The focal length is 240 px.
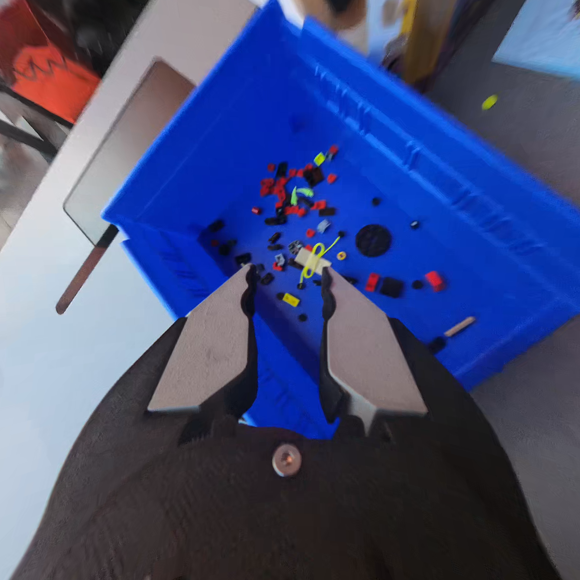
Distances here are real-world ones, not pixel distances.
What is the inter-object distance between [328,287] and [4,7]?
2150 millimetres

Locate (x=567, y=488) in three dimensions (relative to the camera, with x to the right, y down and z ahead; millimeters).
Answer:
(221, 158, 194)

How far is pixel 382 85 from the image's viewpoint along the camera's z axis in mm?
148

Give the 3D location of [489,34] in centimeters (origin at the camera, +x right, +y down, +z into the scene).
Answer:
(18.1, -23.1, 22.0)

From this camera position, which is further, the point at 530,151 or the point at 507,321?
the point at 530,151

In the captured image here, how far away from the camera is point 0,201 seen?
158.6 centimetres

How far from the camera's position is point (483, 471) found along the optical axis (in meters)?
0.05

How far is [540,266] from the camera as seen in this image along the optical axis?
15.6cm

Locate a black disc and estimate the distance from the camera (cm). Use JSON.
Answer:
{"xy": [373, 240], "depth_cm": 23.6}

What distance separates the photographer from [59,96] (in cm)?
122.6

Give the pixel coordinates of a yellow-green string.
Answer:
(313,259)

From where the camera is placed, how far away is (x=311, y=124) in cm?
25.6

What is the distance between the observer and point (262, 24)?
0.581 feet

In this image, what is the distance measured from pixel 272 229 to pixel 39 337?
40.0cm

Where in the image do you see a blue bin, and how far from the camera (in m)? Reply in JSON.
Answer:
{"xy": [238, 103], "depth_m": 0.208}

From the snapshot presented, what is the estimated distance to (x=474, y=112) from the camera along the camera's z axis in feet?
0.73

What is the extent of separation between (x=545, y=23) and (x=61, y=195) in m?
0.59

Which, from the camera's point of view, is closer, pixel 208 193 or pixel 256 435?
pixel 256 435

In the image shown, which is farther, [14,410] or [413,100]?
[14,410]

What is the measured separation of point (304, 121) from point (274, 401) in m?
0.28
